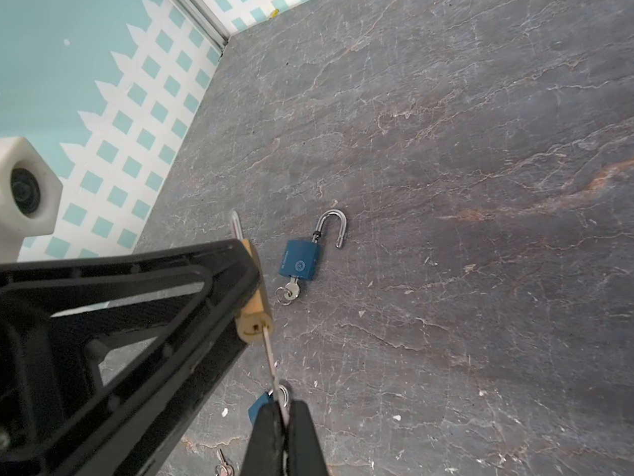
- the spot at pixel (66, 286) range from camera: 0.086 m
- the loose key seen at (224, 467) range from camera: 0.304 m
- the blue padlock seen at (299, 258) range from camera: 0.334 m
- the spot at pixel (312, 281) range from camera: 0.332 m
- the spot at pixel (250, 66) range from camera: 0.573 m
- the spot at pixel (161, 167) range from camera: 0.672 m
